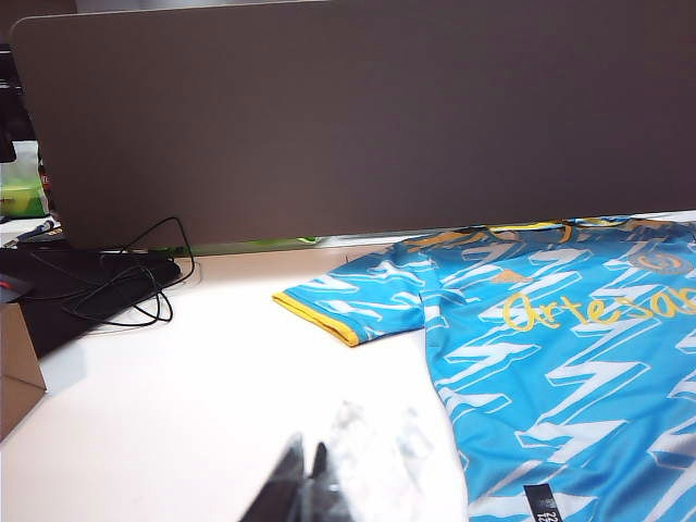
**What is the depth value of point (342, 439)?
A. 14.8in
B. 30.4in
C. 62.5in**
A. 14.8in

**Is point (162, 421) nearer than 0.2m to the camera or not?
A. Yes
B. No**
B. No

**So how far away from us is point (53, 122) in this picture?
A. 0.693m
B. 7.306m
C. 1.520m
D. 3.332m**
A. 0.693m

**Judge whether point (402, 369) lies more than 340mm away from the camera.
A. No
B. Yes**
B. Yes

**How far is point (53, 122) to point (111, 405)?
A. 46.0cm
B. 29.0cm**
A. 46.0cm

